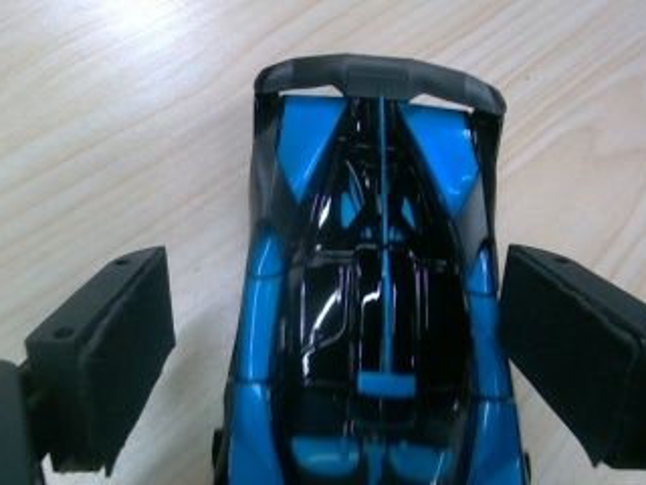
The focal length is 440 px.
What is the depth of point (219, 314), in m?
0.124
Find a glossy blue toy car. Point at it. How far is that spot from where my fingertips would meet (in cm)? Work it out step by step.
Where the fingertips would meet: pixel (330, 271), depth ≈ 11.4 cm
Glossy blue toy car: pixel (368, 395), depth ≈ 9.3 cm
Ahead = object depth - fingertip depth = 9.3 - 11.4 = -2.1 cm
Right of the fingertips ≈ 0.6 cm
Down from the fingertips ≈ 2.5 cm
Straight-line distance = sqrt(ahead^2 + right^2 + down^2) = sqrt((-2.1)^2 + 0.6^2 + 2.5^2) = 3.3 cm
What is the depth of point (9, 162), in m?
0.141
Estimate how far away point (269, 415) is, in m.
0.093
